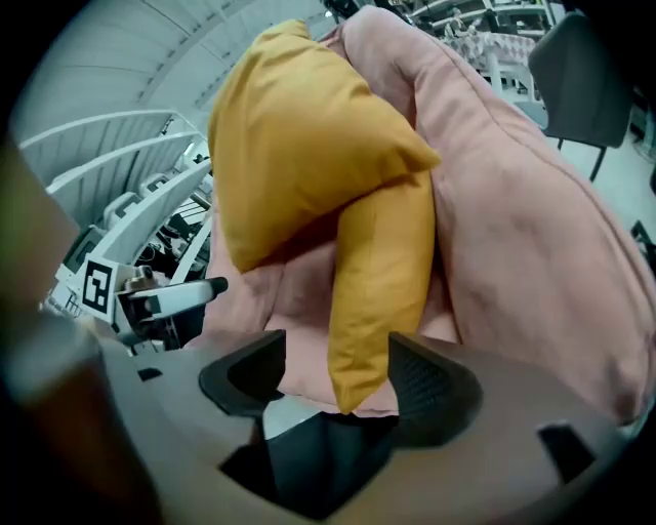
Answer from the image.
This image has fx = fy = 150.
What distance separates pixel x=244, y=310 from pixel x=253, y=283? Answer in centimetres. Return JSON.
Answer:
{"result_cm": 6.1}
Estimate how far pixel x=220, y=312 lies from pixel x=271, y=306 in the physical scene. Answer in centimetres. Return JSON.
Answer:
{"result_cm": 10.8}
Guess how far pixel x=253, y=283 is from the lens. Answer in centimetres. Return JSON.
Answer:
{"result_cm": 31.6}
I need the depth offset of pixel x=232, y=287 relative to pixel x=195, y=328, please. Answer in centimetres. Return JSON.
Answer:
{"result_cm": 12.5}
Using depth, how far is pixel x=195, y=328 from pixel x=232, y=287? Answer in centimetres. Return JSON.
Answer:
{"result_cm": 13.2}
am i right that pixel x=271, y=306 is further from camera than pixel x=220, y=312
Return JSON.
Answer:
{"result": true}
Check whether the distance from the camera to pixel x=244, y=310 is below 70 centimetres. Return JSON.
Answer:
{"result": true}
